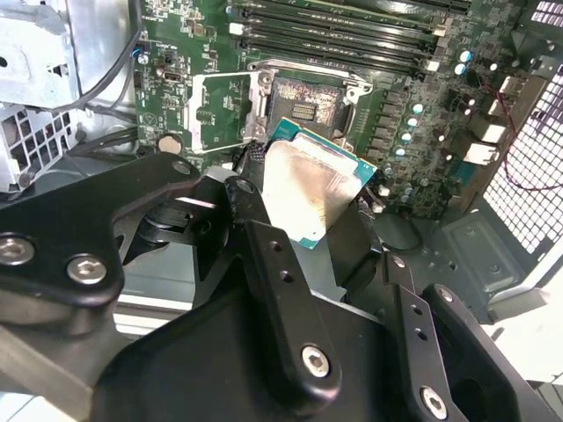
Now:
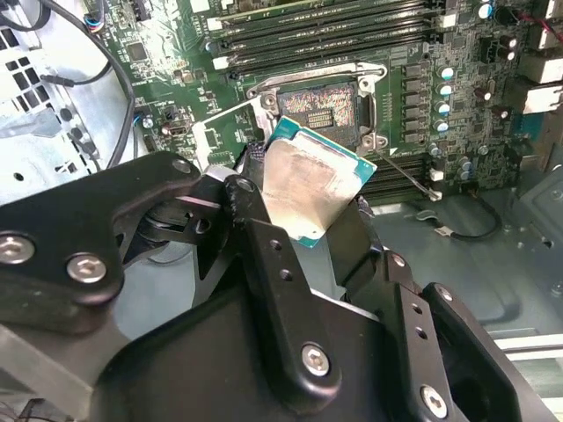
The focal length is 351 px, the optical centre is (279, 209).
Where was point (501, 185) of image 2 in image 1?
[429, 216]
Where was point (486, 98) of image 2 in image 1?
[440, 139]
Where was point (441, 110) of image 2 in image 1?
[403, 137]
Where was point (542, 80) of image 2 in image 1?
[483, 138]
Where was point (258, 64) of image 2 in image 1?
[267, 43]
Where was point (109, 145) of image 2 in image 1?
[93, 67]
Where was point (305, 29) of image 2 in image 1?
[318, 28]
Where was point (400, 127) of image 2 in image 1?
[367, 141]
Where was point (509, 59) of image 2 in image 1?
[465, 114]
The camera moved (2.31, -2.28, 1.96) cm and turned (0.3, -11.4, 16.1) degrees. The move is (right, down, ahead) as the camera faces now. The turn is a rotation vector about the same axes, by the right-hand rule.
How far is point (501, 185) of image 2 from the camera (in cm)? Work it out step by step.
Same point in image 1: (429, 216)
Lens distortion: small
With the camera's turn undone = (429, 216) rotated by (-0.3, 11.4, -16.1) degrees = (515, 162)
Parallax in y = 162 - 185 = -23 px
Pixels from centre = 162 - 209 = -47 px
Depth = (focal length * move down - pixels from centre * move ahead) / parallax = (351 * (-2.28) - (-47) * 1.96) / (-23) = (-800.28 - (-92.12)) / (-23) = -708.16 / (-23) = 30.8 cm
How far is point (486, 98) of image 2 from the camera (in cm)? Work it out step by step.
Same point in image 1: (440, 139)
Lens distortion: small
With the camera's turn undone = (440, 139) rotated by (-0.3, 11.4, -16.1) degrees = (503, 76)
Parallax in y = 76 - 98 = -22 px
Pixels from centre = 76 - 209 = -133 px
Depth = (focal length * move down - pixels from centre * move ahead) / parallax = (351 * (-2.28) - (-133) * 1.96) / (-22) = (-800.28 - (-260.68)) / (-22) = -539.6 / (-22) = 24.5 cm
